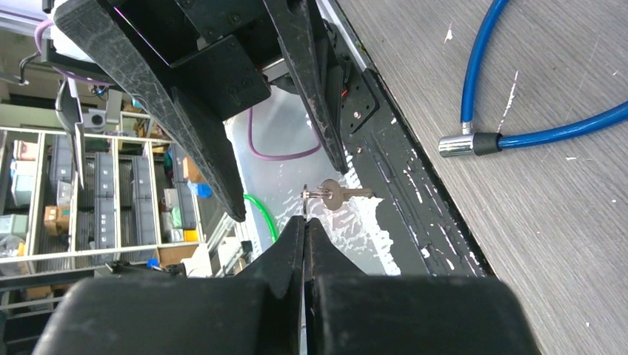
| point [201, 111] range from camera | 17.7 centimeters |
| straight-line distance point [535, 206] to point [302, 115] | 42.4 centimeters |
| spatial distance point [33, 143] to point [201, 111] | 451.6 centimeters |
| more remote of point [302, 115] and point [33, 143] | Point [33, 143] |
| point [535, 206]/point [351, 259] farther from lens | Point [351, 259] |
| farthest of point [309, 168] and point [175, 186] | Point [175, 186] |
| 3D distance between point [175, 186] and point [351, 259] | 396.4 centimeters |
